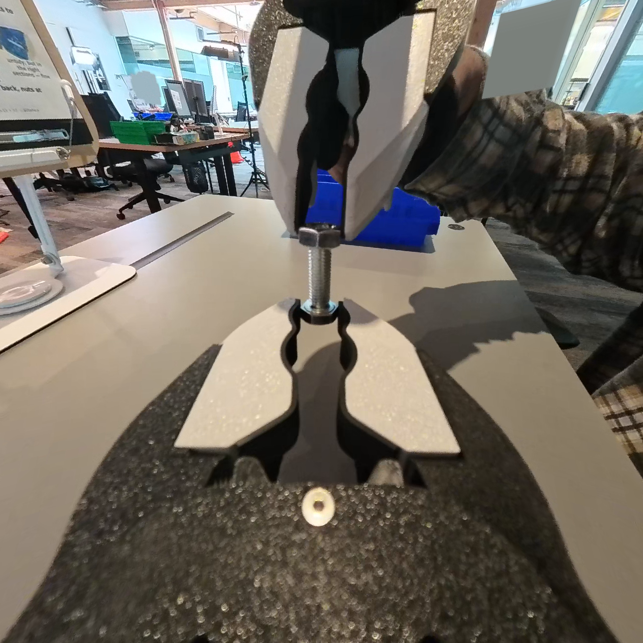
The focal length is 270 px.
Q: what is distance of the spot at (618, 168) to the camera
A: Roughly 24.7 cm from the viewpoint.
Q: What's the camera depth reading for the spot at (461, 194)?
A: Somewhere near 24.6 cm.
Q: The spot at (46, 146) or the spot at (66, 40), farther from camera?
A: It's the spot at (66, 40).
